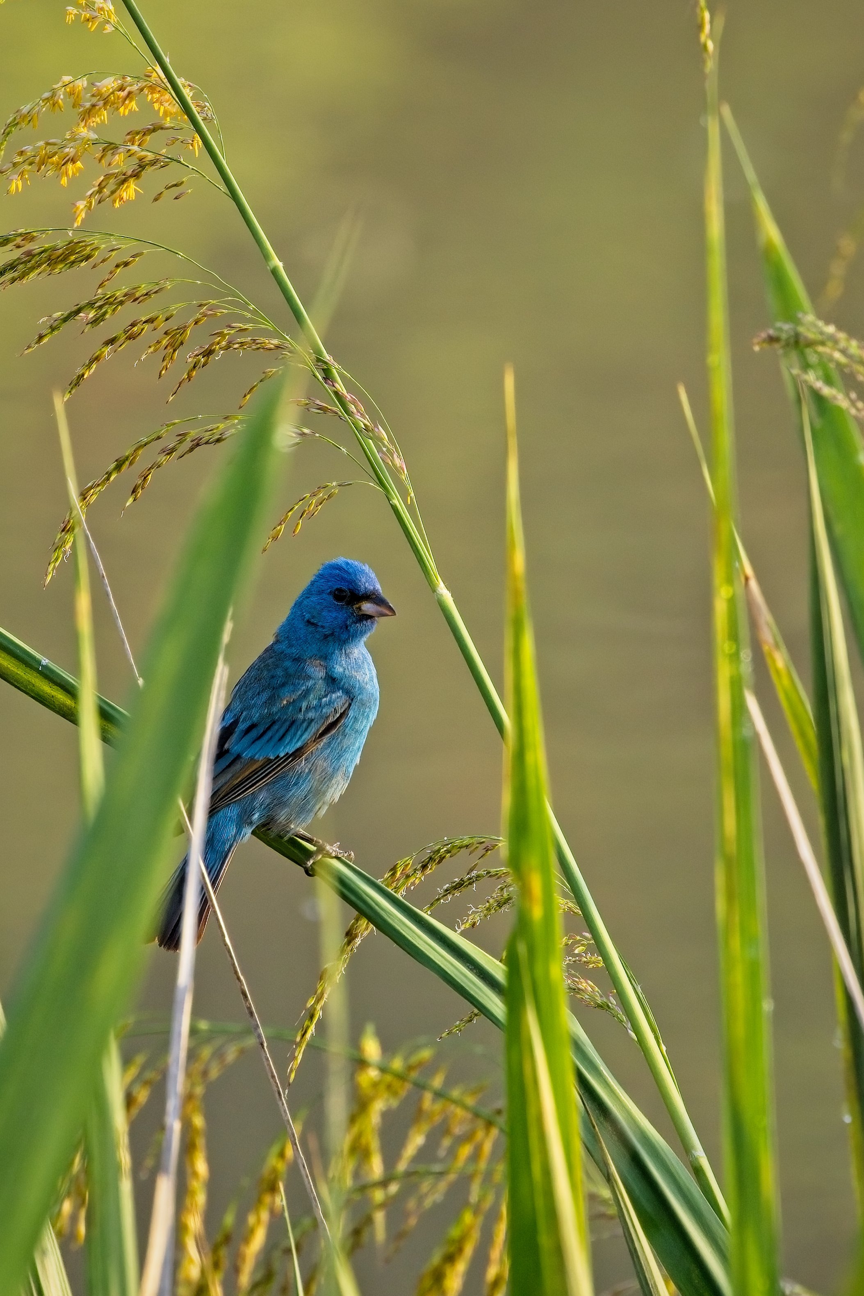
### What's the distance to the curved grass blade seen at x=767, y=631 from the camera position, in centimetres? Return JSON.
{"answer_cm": 51.2}

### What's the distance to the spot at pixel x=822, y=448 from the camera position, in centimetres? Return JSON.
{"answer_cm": 51.0}

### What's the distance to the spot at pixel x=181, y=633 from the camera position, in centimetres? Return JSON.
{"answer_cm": 43.7}

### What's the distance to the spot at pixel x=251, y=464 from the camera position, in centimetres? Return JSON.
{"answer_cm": 44.0}

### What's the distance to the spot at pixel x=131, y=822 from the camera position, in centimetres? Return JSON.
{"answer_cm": 42.9}

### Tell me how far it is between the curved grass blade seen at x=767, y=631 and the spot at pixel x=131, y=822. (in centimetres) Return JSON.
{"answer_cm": 18.6}

